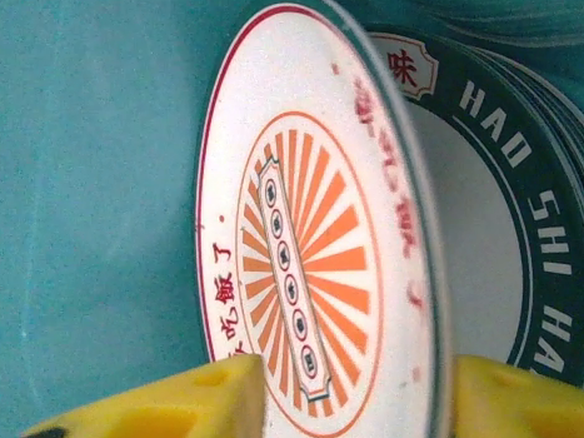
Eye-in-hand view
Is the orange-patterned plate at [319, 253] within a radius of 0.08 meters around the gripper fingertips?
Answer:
yes
